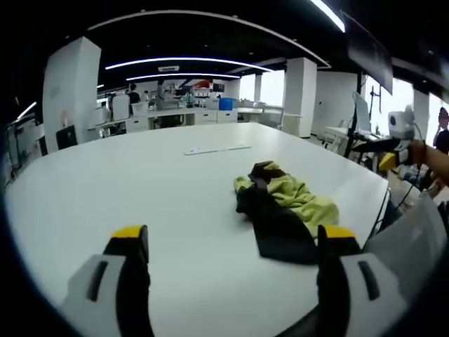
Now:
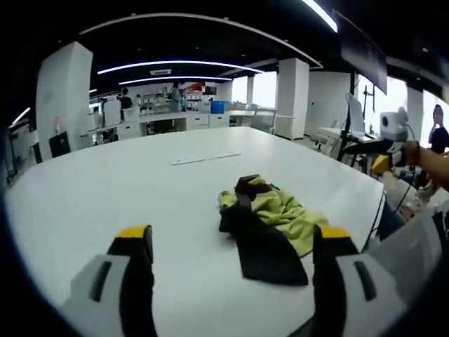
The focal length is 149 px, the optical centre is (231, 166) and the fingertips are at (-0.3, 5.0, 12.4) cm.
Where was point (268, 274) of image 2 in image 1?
[283, 253]
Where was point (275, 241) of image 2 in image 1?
[289, 222]
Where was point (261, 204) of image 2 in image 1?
[276, 187]
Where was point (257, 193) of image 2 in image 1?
[272, 178]
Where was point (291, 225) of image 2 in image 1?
[303, 208]
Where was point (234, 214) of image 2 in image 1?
[251, 196]
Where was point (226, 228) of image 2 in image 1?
[243, 209]
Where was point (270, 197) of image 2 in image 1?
[284, 181]
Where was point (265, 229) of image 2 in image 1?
[280, 211]
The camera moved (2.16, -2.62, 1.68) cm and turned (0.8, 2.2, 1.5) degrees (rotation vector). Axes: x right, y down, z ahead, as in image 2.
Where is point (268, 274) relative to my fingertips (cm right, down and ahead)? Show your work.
Match in image 1: (283, 253)
Lens distortion: too large to triangulate
Depth ≈ 17.3 cm
Right of the camera ≈ 5.5 cm
Down from the camera ≈ 16.0 cm
Offset = (right, down, depth) - fingertips = (5.5, 16.0, 17.3) - (-0.3, 5.0, 12.4) = (5.8, 11.0, 4.9) cm
Between the fingers? no
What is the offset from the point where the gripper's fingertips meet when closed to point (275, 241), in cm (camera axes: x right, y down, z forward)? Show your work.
Match in image 1: (289, 222)
Lens distortion: too large to triangulate
Depth ≈ 21.2 cm
Right of the camera ≈ 7.2 cm
Down from the camera ≈ 12.3 cm
Offset = (right, down, depth) - fingertips = (7.2, 12.3, 21.2) - (-0.3, 5.0, 12.4) = (7.5, 7.3, 8.8) cm
Between the fingers? no
